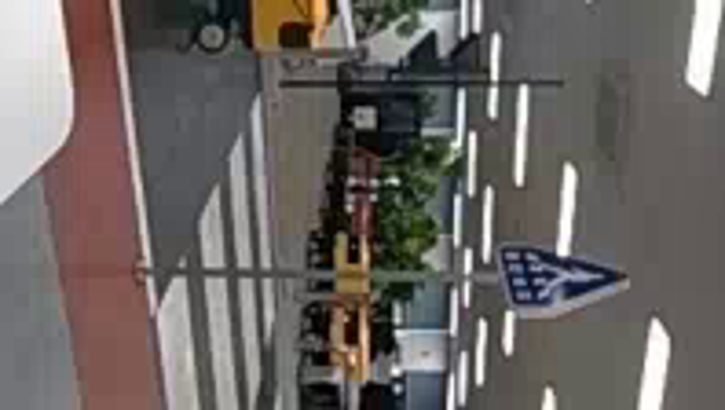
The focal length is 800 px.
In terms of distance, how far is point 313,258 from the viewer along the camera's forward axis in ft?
32.221

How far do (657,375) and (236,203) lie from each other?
2.864 meters

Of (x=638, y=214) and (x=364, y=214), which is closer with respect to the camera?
(x=638, y=214)

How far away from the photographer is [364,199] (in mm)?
12553

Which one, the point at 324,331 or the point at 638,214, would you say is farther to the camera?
the point at 324,331

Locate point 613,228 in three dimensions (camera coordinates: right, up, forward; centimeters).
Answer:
(175.7, -15.7, 583.7)

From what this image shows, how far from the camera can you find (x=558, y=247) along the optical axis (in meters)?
7.393

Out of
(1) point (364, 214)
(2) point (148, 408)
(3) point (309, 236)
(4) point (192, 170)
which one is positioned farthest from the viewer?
(1) point (364, 214)

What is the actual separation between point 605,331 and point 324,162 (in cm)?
605.5

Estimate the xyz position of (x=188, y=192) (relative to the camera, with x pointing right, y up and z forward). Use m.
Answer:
(-0.978, 0.073, 4.388)

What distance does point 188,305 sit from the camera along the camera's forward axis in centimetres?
425.4

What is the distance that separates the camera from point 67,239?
111.13 inches

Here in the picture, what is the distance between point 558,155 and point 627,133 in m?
1.954

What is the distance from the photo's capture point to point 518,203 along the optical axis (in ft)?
30.455

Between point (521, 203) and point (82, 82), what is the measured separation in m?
6.857

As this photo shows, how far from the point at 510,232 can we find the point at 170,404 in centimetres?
624.5

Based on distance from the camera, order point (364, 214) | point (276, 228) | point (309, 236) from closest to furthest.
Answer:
point (276, 228) < point (309, 236) < point (364, 214)

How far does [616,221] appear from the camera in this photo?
5.767m

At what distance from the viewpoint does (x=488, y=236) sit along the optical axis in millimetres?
11237

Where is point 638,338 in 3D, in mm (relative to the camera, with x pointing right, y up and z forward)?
(1729, -834, 5274)

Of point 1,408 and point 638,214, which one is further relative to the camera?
point 638,214

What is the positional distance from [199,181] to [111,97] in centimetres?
142.3

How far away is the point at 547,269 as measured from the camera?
10.797ft
